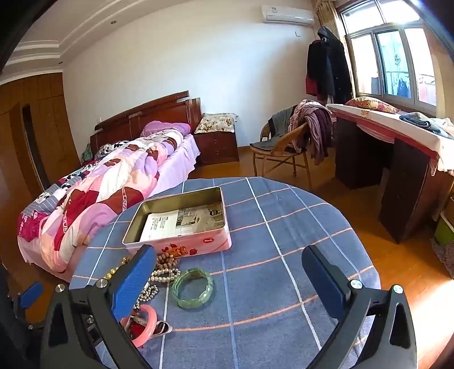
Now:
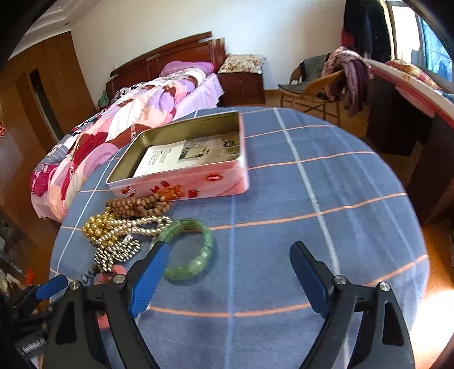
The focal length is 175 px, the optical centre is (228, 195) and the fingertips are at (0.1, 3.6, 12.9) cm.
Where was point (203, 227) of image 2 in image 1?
[205, 273]
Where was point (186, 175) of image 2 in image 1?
[188, 240]
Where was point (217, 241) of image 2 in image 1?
[215, 281]
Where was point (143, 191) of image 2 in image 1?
[156, 251]
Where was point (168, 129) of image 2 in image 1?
[163, 200]
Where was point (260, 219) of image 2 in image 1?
[242, 264]
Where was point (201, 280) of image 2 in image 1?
[207, 306]
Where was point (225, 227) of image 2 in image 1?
[219, 272]
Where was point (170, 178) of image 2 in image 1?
[177, 242]
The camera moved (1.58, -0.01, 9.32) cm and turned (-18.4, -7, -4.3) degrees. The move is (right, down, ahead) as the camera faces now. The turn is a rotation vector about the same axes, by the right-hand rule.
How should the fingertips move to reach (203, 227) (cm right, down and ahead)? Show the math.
In image 1: (205, 273)
Lens distortion: too large to triangulate
Depth by eye: about 16.9 cm
Right of the camera = (x - centre x) * depth / focal length = (203 - 228) * 16.9 / 175 = -2.4 cm
Down from the camera = (y - centre y) * depth / focal length = (227 - 195) * 16.9 / 175 = 3.1 cm
Offset = (right, down, depth) - fingertips = (-2.4, 3.1, 16.9) - (0.1, 3.6, 12.9) = (-2.5, -0.5, 4.0) cm
Would closing now pinch that exact spot? no
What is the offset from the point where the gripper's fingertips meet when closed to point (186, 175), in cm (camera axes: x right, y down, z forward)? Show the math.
In image 1: (188, 240)
Lens distortion: small
With the camera's turn undone = (188, 240) rotated by (18.4, 7, 4.3) degrees = (210, 180)
Parallax in x = 210 - 186 = 24 px
Pixels from centre = 210 - 228 = -18 px
Depth = (focal length * move right - pixels from centre * move ahead) / parallax = (175 * 1.58 - (-18) * 9.32) / 24 = (276.5 - (-167.76)) / 24 = 444.26 / 24 = 18.5 cm
Right of the camera: about -4.6 cm
Down from the camera: about -2.1 cm
Offset = (right, down, depth) - fingertips = (-4.6, -2.1, 18.5) - (0.1, 3.6, 12.9) = (-4.7, -5.7, 5.6) cm
Would closing now pinch that exact spot? no
